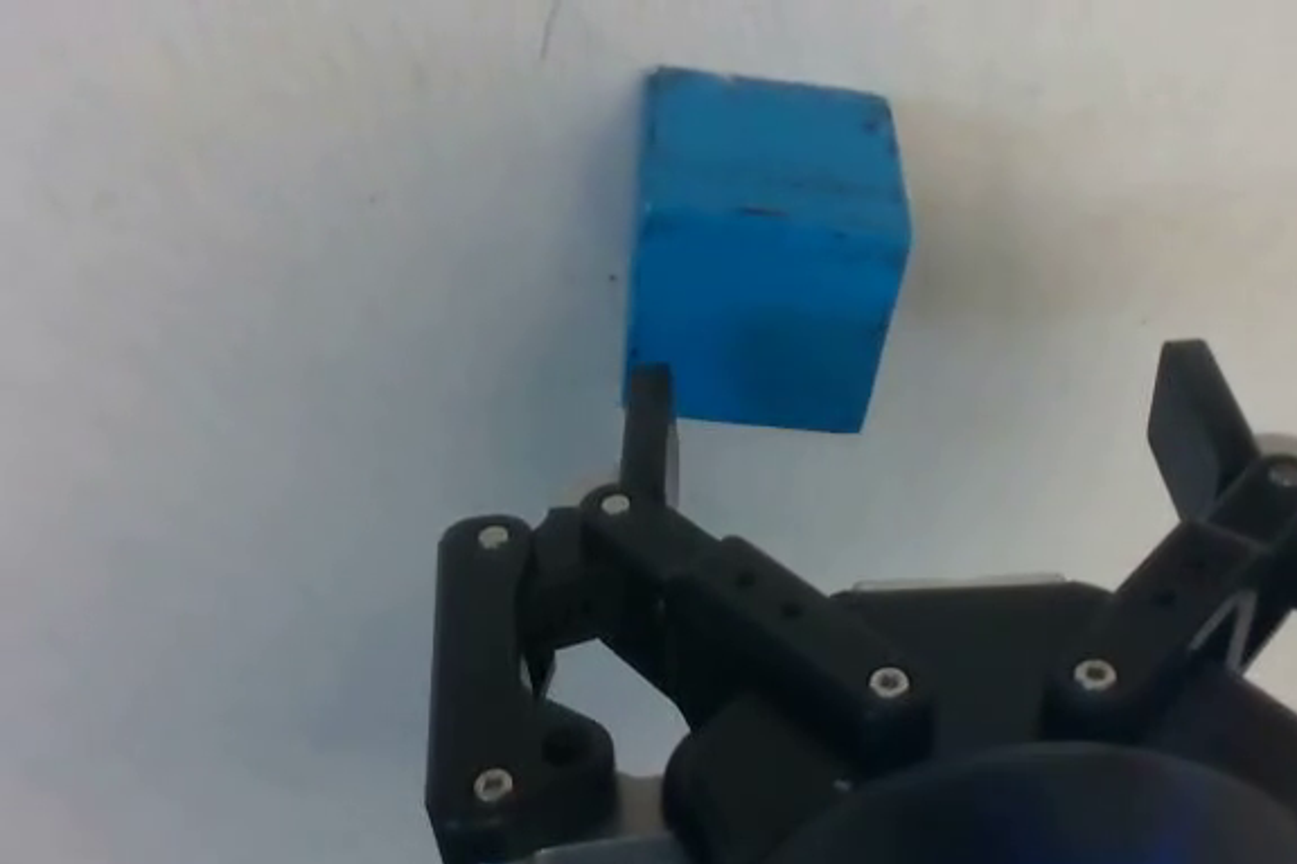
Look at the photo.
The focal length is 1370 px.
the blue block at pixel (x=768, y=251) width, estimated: 4.9 centimeters
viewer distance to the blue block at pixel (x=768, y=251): 24.9 centimeters
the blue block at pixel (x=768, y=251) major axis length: 6.9 centimeters
